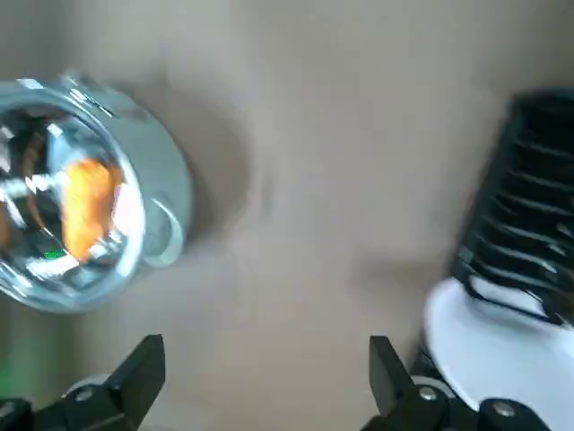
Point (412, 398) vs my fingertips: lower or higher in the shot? Lower.
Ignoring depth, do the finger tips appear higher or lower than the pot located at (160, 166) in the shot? Lower.
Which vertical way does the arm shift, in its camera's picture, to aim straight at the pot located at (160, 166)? Up.
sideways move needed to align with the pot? Left 14.1cm.
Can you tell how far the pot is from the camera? 40.3cm.
